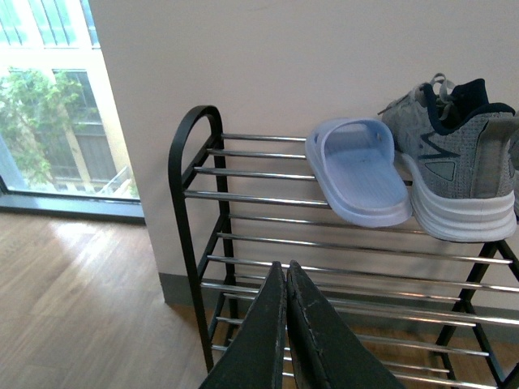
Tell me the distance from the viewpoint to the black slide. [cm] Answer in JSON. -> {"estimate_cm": null}
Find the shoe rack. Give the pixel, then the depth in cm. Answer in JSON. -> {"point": [195, 195], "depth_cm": 38.2}
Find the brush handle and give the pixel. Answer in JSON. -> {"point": null}
